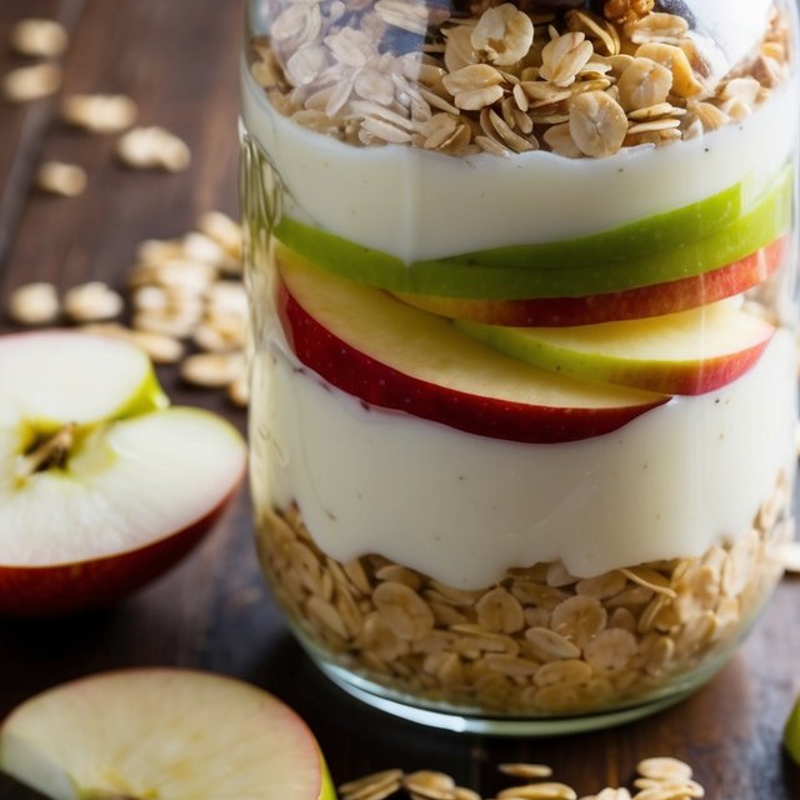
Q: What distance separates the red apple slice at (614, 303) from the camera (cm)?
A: 46.4
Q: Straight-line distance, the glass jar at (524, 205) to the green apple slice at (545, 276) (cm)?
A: 1.2
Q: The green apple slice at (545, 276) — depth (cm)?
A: 45.7
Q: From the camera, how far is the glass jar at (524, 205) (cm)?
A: 45.4
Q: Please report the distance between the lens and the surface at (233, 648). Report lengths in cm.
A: 53.5
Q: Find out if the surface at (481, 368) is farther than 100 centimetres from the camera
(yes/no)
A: no
